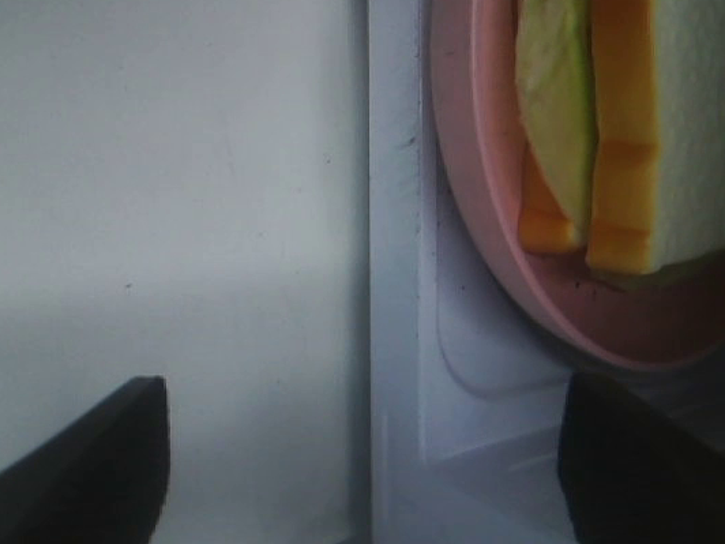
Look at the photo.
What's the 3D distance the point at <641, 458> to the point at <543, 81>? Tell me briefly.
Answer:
Just about 13.5 centimetres.
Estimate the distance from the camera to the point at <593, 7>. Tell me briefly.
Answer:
The depth is 19.5 centimetres.
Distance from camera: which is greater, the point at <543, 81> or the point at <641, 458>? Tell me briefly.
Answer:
The point at <543, 81>, I'd say.
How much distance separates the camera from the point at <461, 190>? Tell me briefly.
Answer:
It's about 21.1 centimetres away.
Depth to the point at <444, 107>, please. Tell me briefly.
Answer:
20.4 centimetres.
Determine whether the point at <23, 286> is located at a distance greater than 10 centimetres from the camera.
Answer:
yes
